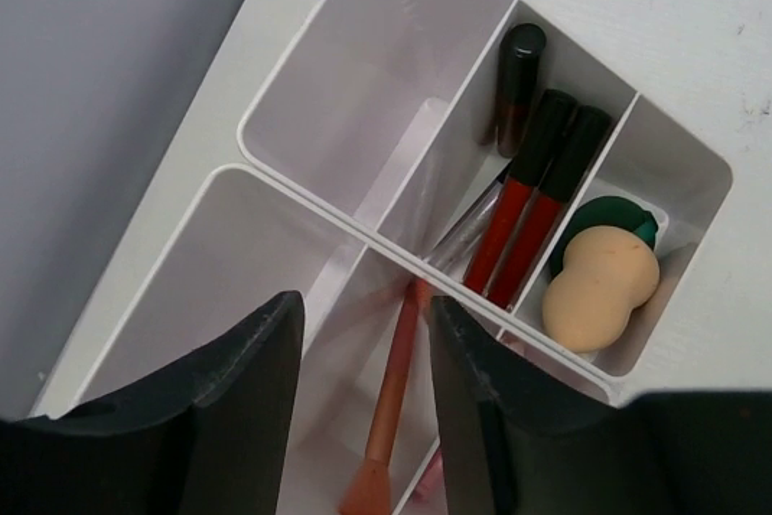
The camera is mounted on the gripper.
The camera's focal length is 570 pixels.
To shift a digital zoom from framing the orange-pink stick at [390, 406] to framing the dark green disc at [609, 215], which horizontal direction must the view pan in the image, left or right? right
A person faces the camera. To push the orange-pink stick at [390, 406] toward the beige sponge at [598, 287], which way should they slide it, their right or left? left
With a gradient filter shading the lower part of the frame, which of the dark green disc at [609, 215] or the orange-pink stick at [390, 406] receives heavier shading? the orange-pink stick
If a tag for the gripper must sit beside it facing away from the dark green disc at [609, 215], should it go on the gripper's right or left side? left
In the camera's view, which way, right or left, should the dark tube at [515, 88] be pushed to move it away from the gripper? right
